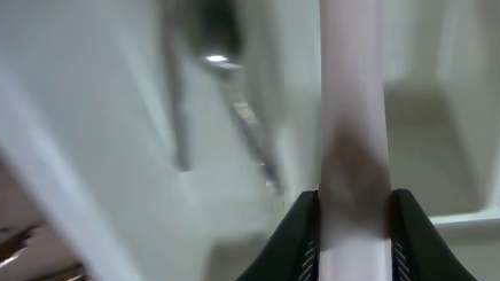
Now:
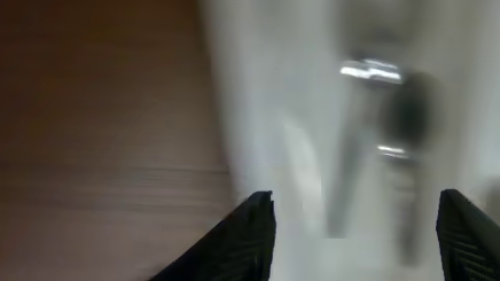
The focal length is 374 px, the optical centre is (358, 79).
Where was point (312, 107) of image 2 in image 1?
[110, 16]
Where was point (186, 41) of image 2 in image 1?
out of view
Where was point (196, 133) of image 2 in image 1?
out of view
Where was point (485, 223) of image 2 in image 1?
on the gripper
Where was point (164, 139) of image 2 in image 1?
out of view
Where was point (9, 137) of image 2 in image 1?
out of view
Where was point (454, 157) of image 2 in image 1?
[301, 63]
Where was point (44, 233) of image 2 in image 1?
out of view
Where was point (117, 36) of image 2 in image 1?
out of view
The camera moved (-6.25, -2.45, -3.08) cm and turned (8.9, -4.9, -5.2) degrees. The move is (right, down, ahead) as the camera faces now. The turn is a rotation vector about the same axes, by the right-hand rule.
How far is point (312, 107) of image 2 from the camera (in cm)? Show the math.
Match in image 1: (110, 16)
Lens distortion: small
With the camera's turn undone = (110, 16) rotated by (-8.9, 4.9, 5.2) degrees = (161, 57)
Parallax in x = 161 - 312 = -151 px
Pixels from centre = 161 - 358 = -197 px
Depth = (focal length · move right - pixels from centre · move ahead) / parallax = (374 · (-6.25) - (-197) · (-3.08)) / (-151) = (-2337.5 - 606.76) / (-151) = -2944.26 / (-151) = 19.5 cm
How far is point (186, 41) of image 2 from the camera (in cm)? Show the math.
Match in image 1: out of view, so can't triangulate
Estimated depth ≈ 18.2 cm
